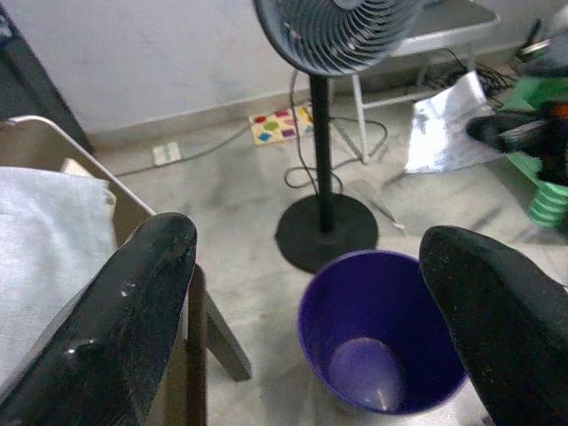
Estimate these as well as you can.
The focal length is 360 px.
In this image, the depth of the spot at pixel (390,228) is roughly 103.2 centimeters.
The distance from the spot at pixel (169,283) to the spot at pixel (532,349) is 7.1 centimeters.
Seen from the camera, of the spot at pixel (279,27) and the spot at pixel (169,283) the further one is the spot at pixel (279,27).
